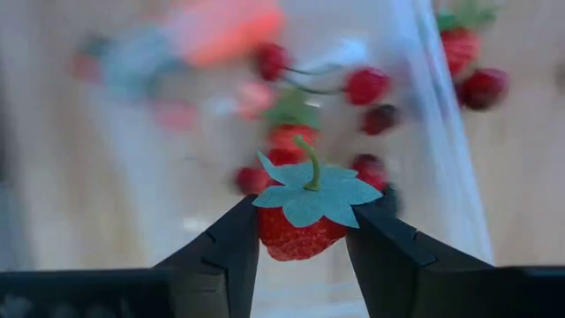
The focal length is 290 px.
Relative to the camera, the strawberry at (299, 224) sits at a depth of 8.9 cm.
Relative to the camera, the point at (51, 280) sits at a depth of 3.3 cm.
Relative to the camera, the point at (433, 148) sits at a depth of 18.5 cm.
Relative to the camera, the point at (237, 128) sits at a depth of 22.0 cm.
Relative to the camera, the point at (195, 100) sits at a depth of 22.4 cm.
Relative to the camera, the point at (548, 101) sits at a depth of 16.4 cm.
